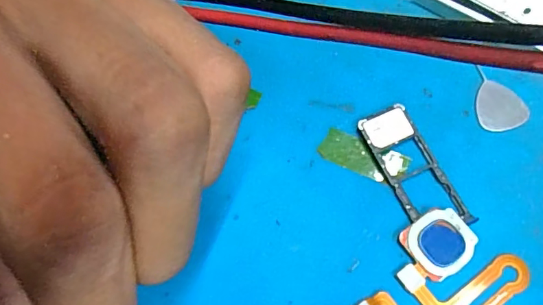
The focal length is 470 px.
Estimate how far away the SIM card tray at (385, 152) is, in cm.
12.7
